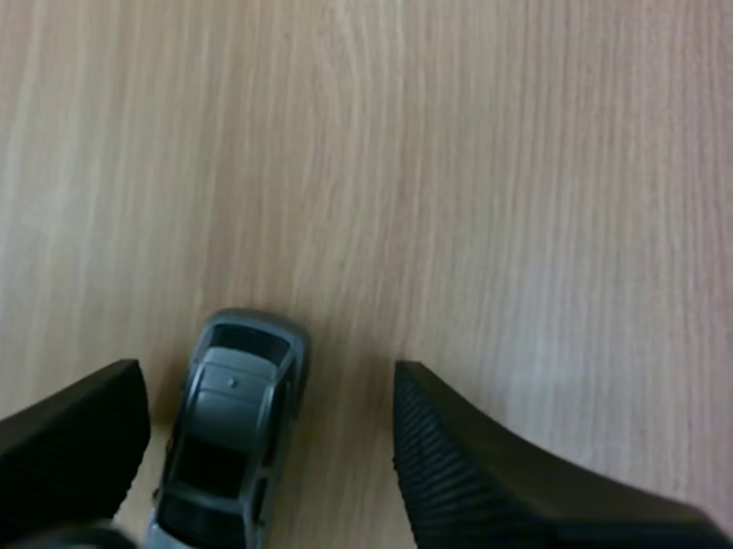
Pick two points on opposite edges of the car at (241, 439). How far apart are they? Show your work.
Real size ≈ 2.4 cm
Opposite edges: (175, 422), (284, 451)
Size in pixels = √((284 - 175)² + (451 - 422)²) = 113 px
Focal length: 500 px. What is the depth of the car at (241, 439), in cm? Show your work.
Distance = focal length · real size / size in pixels = 500 · 2.4 / 113 = 10.6 cm
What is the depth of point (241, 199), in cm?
12.5
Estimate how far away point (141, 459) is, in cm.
11.5
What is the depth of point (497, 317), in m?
0.121
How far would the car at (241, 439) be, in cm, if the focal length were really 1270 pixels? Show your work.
Distance = focal length · real size / size in pixels = 1270 · 2.4 / 113 = 27.0 cm
